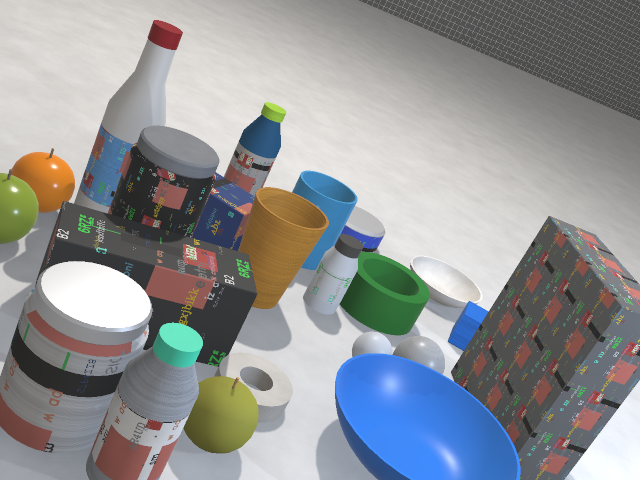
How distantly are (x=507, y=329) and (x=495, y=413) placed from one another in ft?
0.294

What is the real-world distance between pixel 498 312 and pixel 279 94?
915mm

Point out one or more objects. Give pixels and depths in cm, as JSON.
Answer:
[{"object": "jar", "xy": [71, 355], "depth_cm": 49.8}]

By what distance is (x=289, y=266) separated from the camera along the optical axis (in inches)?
31.81

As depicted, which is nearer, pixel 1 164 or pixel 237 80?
pixel 1 164

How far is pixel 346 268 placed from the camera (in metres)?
0.861

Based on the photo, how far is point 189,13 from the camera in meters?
1.912

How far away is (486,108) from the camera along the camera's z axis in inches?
102.20

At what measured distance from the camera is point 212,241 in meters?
0.865

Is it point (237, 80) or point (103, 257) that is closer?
point (103, 257)

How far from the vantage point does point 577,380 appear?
0.683 m

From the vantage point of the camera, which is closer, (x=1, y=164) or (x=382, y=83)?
(x=1, y=164)

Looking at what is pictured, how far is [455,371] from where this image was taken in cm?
88.3

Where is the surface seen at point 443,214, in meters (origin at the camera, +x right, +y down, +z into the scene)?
(0.223, -0.046, 1.395)

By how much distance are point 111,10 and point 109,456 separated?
1.303 metres

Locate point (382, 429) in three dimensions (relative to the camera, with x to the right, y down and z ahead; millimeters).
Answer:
(59, 180, 731)

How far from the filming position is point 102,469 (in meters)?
0.526

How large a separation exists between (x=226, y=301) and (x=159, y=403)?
187mm
